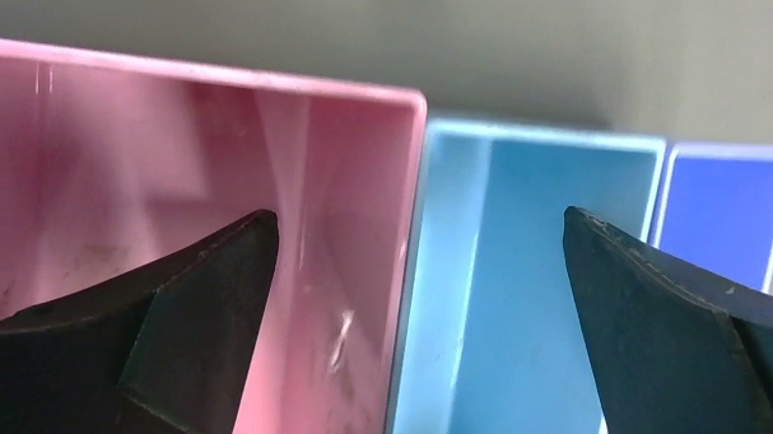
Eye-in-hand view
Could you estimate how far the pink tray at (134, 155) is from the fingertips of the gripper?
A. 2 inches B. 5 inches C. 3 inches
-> C. 3 inches
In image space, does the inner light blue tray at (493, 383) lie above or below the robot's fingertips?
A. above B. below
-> B. below
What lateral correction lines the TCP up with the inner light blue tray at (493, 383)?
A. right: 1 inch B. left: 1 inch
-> A. right: 1 inch
